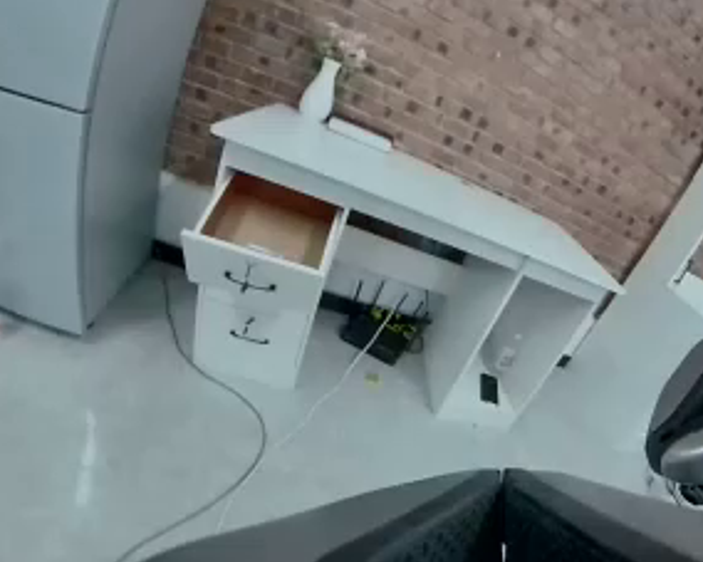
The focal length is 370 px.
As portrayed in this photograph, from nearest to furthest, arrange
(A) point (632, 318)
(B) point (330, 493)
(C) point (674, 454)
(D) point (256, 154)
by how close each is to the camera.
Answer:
1. (C) point (674, 454)
2. (D) point (256, 154)
3. (B) point (330, 493)
4. (A) point (632, 318)

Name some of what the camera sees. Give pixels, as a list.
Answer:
- grey fridge (85,35)

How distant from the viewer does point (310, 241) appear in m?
1.216

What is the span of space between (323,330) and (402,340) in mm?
396

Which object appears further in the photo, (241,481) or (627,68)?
(627,68)

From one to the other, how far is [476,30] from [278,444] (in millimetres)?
1789

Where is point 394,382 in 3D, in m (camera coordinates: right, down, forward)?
(0.182, 0.467, 1.713)

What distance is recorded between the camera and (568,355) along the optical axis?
220.1 cm

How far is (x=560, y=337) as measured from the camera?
4.553 feet

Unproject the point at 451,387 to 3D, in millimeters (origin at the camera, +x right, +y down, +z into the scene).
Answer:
(398, 451, 1501)

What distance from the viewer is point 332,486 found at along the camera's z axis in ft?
3.942

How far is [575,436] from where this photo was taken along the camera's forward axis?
5.520 ft

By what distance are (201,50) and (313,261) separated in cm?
108.9

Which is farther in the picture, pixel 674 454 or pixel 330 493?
pixel 330 493

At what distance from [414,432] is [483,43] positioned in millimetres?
1700

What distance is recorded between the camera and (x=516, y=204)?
1.768 meters

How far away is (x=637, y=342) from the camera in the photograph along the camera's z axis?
165.1 centimetres

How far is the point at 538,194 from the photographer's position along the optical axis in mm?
1734
